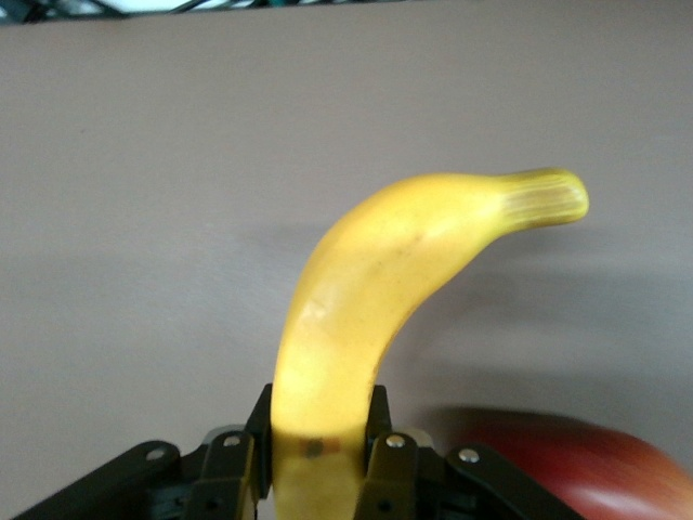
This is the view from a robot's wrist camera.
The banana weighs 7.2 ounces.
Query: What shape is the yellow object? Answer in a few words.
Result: Long and curved
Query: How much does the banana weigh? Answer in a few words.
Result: 7.2 ounces
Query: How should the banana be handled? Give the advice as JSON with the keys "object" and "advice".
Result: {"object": "banana", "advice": "Use gentle pressure so it isn't bruised or squashed, and set it down softly."}
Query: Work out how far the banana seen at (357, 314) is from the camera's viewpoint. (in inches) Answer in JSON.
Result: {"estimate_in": 4.8}
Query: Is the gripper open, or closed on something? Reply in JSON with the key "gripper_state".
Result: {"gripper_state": "closed on something"}
